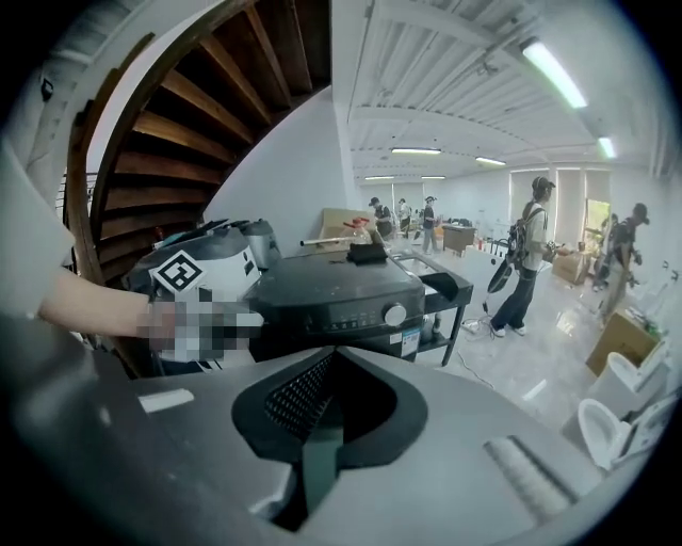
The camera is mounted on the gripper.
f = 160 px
Let me know the depth of the surface at (258, 192). -> 1.52 meters
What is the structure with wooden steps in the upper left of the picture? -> A curved staircase
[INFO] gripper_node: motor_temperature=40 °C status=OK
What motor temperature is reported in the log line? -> 40 °C
Depth to the white wall @ (289, 171), please. -> 1.48 meters
Please tell me the depth of the surface at (472, 324) as seen from the camera. -> 1.54 meters
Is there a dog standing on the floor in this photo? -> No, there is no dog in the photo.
Would you say the surface at (350, 178) lies more than 1 meter from where the camera is? True or false? -> true
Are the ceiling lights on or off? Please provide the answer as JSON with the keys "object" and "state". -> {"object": "ceiling lights", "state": "on"}
